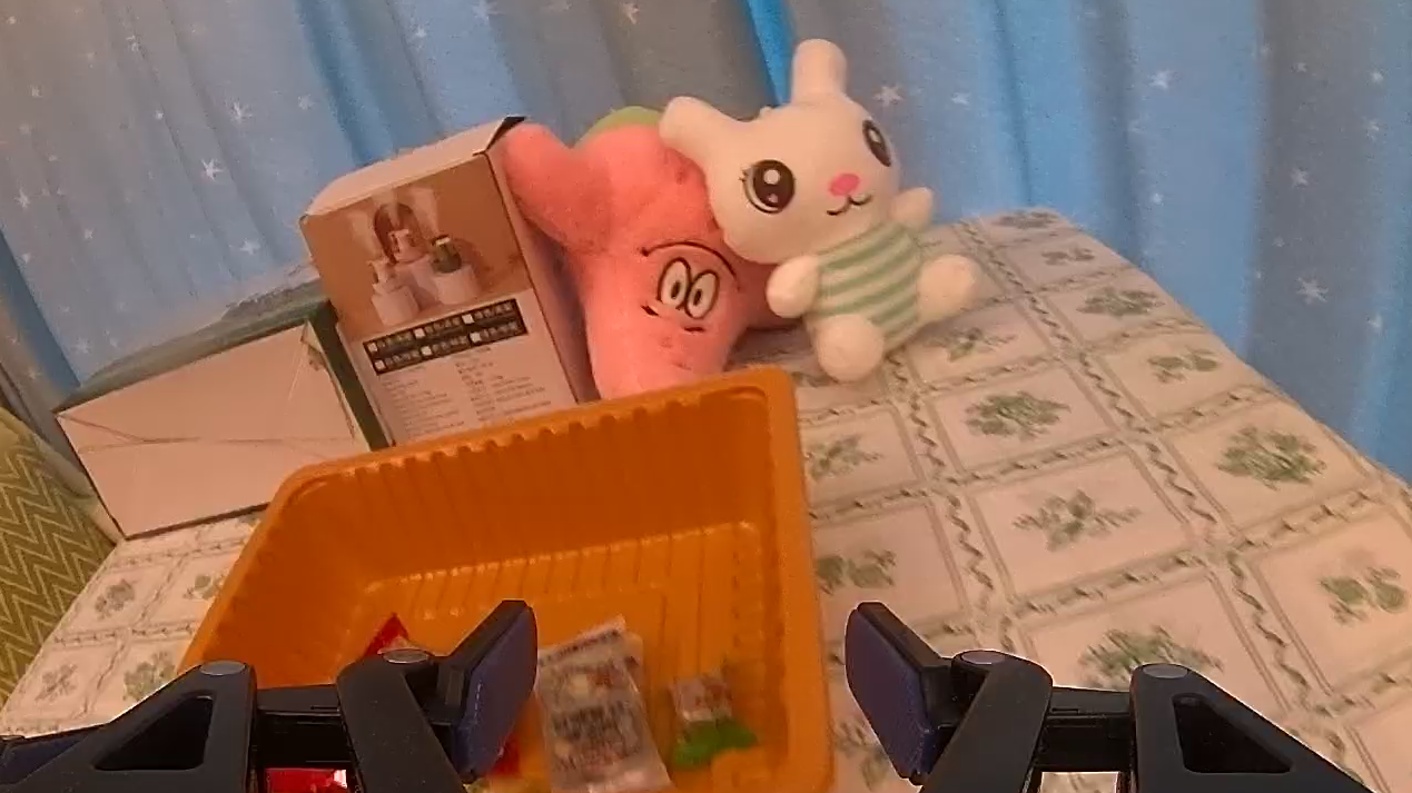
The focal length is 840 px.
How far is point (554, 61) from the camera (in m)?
0.703
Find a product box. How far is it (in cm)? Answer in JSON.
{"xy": [461, 320], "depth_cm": 50.7}
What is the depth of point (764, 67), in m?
0.627
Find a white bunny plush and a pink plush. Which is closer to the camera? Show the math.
White bunny plush: pixel (801, 185), depth ≈ 44.3 cm
Pink plush: pixel (665, 290), depth ≈ 49.7 cm
Compare the depths: 44.3 < 49.7
Closer to the camera: white bunny plush
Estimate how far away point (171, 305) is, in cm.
99.0
